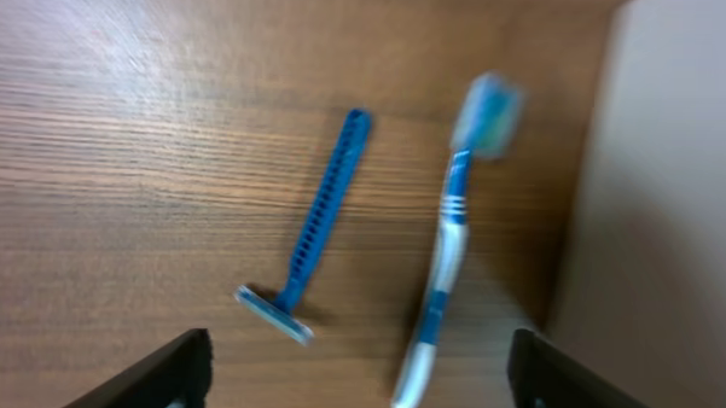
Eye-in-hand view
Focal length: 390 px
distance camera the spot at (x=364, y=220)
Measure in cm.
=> About 20.1 cm
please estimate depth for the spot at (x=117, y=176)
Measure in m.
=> About 0.185 m
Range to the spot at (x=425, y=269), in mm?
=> About 211 mm
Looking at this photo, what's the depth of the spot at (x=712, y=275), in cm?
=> About 13.4 cm
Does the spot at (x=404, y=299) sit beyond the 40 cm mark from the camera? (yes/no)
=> No
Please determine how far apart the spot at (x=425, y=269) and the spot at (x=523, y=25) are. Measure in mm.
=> About 130 mm
